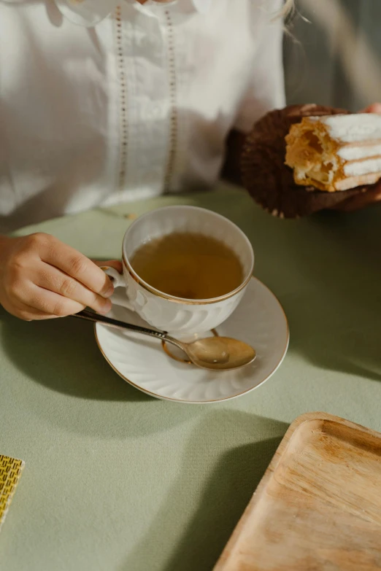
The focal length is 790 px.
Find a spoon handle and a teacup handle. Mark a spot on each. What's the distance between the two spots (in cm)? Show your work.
Spoon handle: at (119, 324), depth ≈ 57.7 cm
Teacup handle: at (117, 284), depth ≈ 57.0 cm
Difference across the image ≈ 2.9 cm
Depth difference = 57.7 - 57.0 = 0.7 cm
Distance = sqrt(difference across the image^2 + depth difference^2) = sqrt(2.9^2 + 0.7^2) = 3.0 cm
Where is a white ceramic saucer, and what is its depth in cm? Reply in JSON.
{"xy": [190, 378], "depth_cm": 56.0}
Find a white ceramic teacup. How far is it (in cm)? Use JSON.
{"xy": [166, 303], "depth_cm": 53.9}
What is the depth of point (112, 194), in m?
0.76
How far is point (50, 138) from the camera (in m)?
0.70
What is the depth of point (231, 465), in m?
0.52
